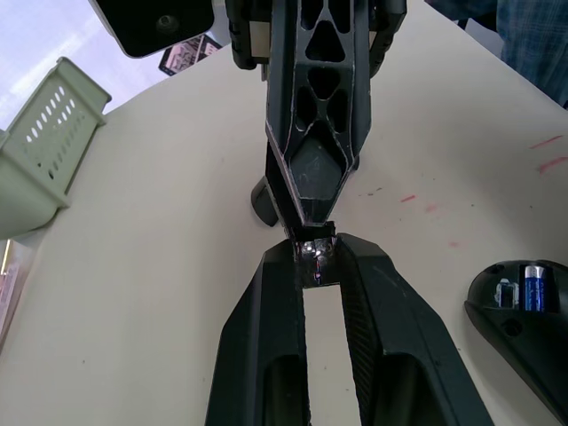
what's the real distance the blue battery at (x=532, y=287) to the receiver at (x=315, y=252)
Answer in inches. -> 6.1 in
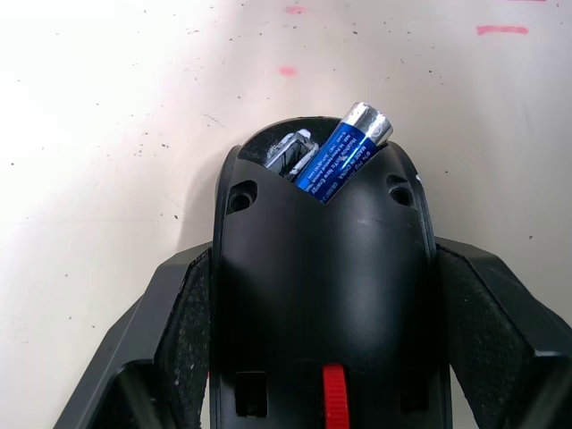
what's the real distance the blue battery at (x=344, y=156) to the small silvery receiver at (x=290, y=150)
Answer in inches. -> 0.6 in
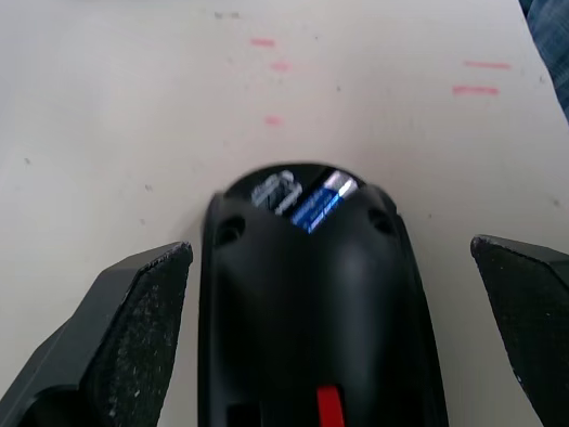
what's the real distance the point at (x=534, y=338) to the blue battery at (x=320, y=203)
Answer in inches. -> 2.5 in
